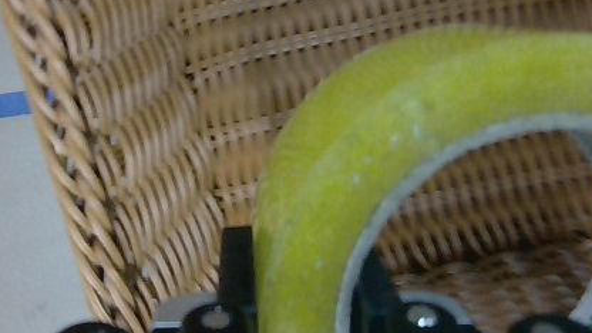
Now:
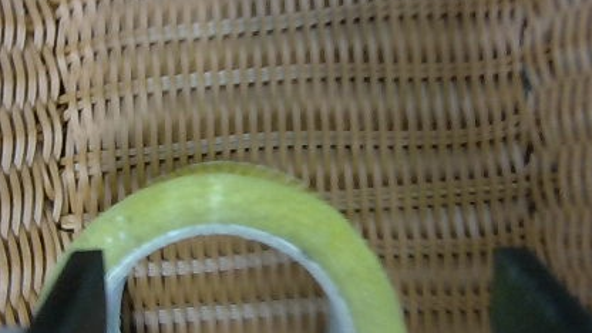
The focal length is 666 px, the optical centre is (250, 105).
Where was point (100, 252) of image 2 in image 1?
on the gripper
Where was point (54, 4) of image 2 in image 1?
out of view
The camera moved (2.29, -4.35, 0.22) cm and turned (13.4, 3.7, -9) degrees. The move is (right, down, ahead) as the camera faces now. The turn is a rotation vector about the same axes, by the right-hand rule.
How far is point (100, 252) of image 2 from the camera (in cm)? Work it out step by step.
Same point in image 1: it moves with the camera, so can't triangulate
Estimated depth ~ 14.3 cm
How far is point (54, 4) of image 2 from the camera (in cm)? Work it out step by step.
Same point in image 1: out of view, so can't triangulate
Estimated depth ~ 24.8 cm
